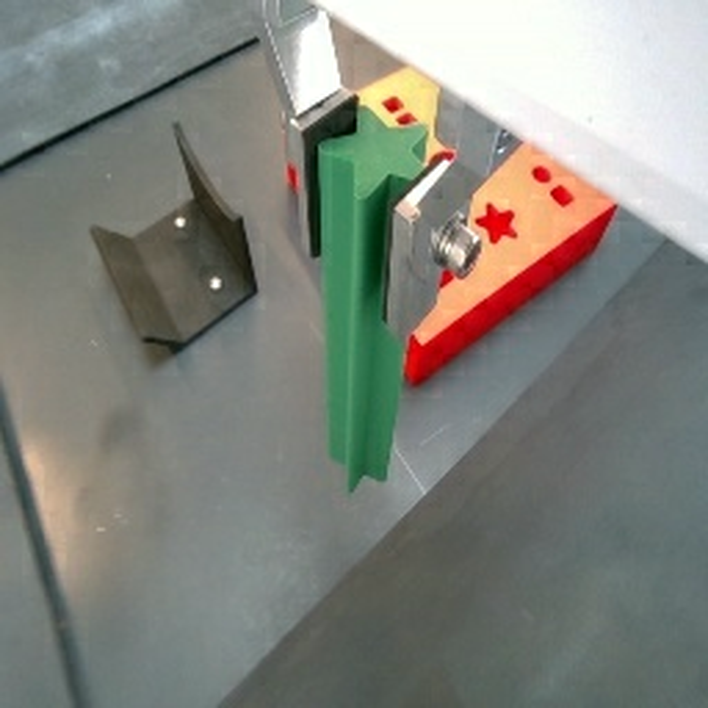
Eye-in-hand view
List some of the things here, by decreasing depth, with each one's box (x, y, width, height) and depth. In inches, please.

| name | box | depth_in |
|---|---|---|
| black metal bracket | [91, 124, 166, 227] | 16.3 |
| red shape sorter block | [407, 144, 210, 240] | 14.8 |

